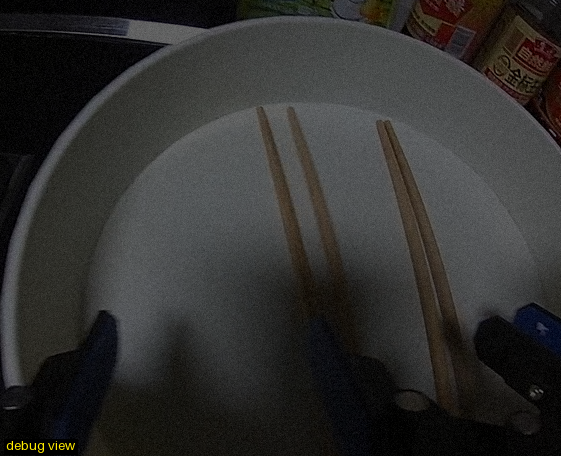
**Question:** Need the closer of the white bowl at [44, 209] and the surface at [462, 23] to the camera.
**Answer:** white bowl at [44, 209]

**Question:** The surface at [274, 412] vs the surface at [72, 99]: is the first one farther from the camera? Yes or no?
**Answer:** No

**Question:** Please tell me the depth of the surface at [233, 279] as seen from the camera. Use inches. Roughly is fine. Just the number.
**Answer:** 7

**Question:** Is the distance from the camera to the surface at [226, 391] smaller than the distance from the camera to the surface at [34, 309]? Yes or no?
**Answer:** No

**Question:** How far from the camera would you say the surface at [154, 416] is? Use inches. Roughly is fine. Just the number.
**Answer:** 6

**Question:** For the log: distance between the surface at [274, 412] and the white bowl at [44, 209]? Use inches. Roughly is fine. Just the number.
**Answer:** 5

